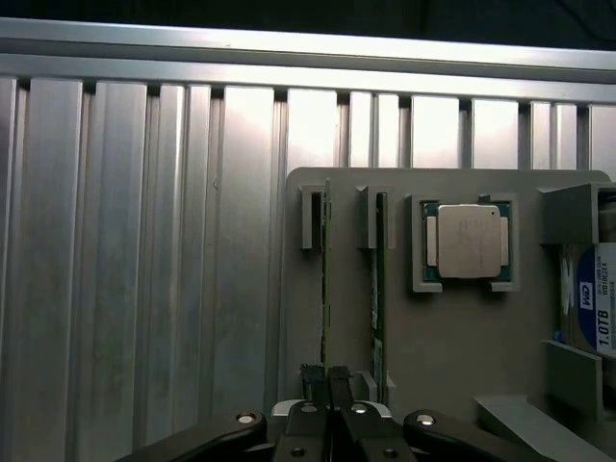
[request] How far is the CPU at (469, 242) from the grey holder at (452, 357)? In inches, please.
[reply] 2.8 inches
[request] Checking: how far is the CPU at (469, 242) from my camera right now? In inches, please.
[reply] 8.6 inches
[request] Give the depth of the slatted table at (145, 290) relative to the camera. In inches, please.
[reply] 9.1 inches
